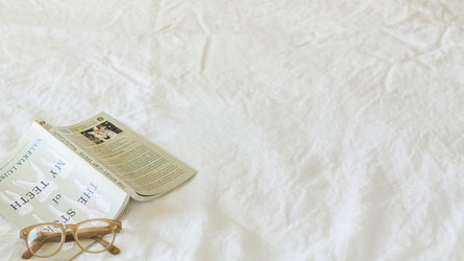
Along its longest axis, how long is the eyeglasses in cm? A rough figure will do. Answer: 13 cm
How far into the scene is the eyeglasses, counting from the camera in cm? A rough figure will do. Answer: 98 cm
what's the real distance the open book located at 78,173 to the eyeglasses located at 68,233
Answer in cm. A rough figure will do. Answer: 12 cm
